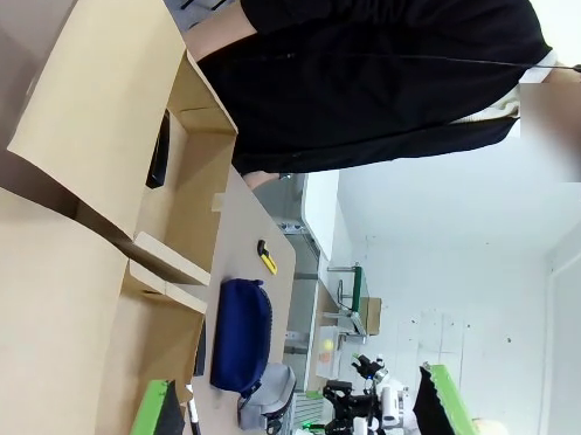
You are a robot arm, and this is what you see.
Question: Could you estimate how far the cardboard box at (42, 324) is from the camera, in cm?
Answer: 28.2 cm.

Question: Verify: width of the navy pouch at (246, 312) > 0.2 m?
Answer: No.

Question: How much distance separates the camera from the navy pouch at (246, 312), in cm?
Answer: 82.6 cm.

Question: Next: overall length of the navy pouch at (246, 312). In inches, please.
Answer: 8.4 in.

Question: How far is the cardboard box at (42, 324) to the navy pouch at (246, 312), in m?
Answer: 0.556 m.

